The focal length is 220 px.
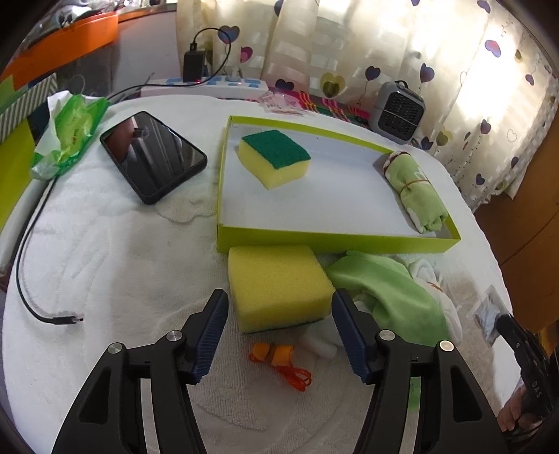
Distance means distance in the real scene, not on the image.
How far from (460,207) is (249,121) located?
434 millimetres

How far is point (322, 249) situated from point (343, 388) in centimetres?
10.8

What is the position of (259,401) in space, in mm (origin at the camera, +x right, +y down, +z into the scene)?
(-12, 103, 105)

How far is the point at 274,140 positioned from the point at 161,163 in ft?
0.372

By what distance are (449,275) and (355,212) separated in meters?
0.156

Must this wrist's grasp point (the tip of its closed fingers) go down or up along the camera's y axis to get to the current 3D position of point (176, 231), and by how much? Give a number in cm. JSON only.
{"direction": "up", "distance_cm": 3.9}

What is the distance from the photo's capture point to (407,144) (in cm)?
43.2

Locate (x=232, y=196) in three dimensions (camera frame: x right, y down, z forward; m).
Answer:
(-0.040, -0.036, 0.182)

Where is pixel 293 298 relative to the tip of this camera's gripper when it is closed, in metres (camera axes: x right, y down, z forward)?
(0.008, -0.001, -0.014)

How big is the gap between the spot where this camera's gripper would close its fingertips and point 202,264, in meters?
0.060

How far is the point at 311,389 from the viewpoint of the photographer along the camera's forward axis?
116 millimetres

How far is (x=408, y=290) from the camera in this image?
11.6cm

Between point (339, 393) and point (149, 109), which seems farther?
point (149, 109)

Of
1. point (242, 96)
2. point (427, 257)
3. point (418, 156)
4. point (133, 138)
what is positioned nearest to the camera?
point (133, 138)

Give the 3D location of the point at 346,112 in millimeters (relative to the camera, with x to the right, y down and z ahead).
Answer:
(166, -307, 445)

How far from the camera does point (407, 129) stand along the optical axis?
37.2cm

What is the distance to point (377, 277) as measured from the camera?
0.131 m

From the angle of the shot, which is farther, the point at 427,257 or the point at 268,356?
the point at 427,257

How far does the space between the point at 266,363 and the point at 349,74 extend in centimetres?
57.1

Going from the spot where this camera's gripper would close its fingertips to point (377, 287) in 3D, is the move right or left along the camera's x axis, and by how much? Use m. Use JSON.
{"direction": "right", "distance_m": 0.060}

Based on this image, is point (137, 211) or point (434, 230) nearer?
point (137, 211)

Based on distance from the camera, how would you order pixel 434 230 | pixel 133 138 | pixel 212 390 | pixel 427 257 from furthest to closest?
pixel 434 230
pixel 427 257
pixel 133 138
pixel 212 390

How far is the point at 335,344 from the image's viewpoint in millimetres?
130

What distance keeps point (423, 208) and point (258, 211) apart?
0.187m

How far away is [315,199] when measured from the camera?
205 mm

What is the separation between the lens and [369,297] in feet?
0.400

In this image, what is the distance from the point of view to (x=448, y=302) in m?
0.123
